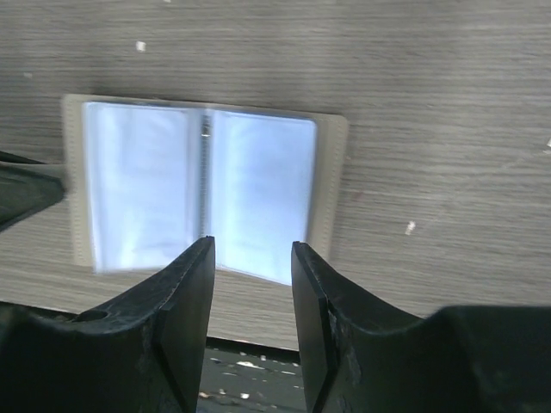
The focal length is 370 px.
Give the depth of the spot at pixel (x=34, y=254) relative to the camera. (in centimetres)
26.6 centimetres
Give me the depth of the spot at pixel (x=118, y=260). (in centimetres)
22.8 centimetres
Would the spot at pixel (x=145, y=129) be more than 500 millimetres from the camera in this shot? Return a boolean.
False
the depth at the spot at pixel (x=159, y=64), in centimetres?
21.1 centimetres
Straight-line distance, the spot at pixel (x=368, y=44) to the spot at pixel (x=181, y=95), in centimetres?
10.7 centimetres
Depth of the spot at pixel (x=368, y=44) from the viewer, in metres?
0.192 metres
